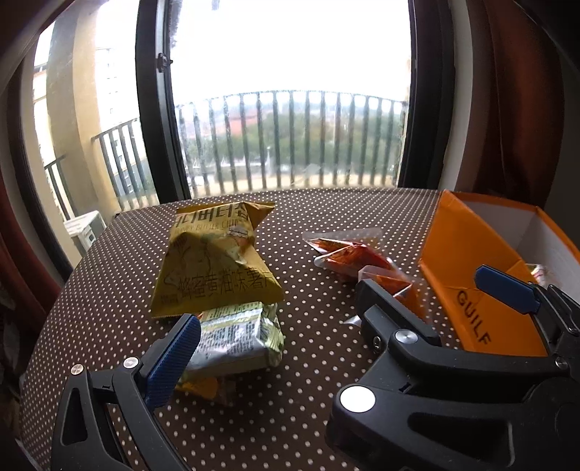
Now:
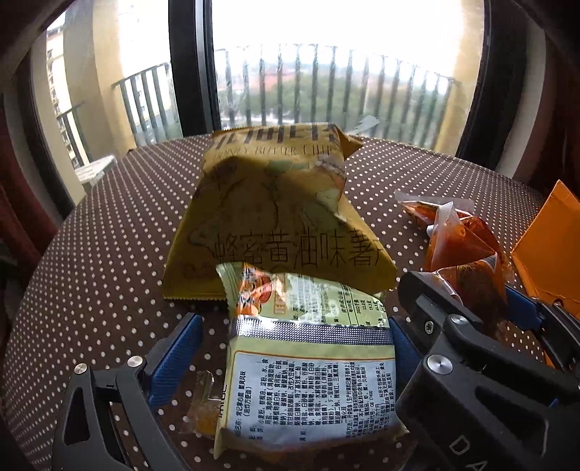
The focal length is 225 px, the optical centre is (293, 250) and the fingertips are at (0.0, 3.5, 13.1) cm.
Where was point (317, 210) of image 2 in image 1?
[227, 259]
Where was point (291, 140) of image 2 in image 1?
[216, 218]
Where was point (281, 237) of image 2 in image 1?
[213, 277]
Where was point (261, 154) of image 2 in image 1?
[199, 230]
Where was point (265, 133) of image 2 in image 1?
[203, 214]
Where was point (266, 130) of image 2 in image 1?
[205, 211]
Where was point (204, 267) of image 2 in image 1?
[174, 297]
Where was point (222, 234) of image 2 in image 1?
[182, 277]
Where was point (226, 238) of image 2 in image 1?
[184, 279]
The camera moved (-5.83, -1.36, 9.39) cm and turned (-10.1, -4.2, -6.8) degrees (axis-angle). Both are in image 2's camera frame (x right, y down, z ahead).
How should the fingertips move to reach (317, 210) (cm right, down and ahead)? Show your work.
Match in image 1: (227, 259)
Lens distortion: small
With the camera's turn undone = (227, 259) rotated by (10.1, 4.2, 6.8) degrees = (246, 213)
Shift in x = 246 - 317 = -71 px
Pixels from centre = 246 - 293 = -47 px
Depth = (focal length * move right - pixels from centre * move ahead) / shift = (225 * (-5.83) - (-47) * 9.39) / (-71) = (-1311.75 - (-441.33)) / (-71) = -870.42 / (-71) = 12.3 cm
Right of the camera = (x - centre x) * depth / focal length = (317 - 293) * 12.3 / 225 = 1.3 cm
Down from the camera = (y - centre y) * depth / focal length = (210 - 250) * 12.3 / 225 = -2.2 cm
From the fingertips = (right, down, depth) - fingertips = (1.3, -2.2, 12.3) - (0.0, 3.5, 13.1) = (1.3, -5.7, -0.8) cm
If I closed now, would that point be between the fingertips? no
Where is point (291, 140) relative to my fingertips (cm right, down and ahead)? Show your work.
Match in image 1: (216, 218)
Lens distortion: too large to triangulate
Depth ≈ 13.5 cm
Right of the camera ≈ -0.2 cm
Down from the camera ≈ -7.2 cm
From the fingertips = (right, down, depth) - fingertips = (-0.2, -7.2, 13.5) - (0.0, 3.5, 13.1) = (-0.2, -10.7, 0.4) cm
If I closed now, would that point be between the fingertips? no
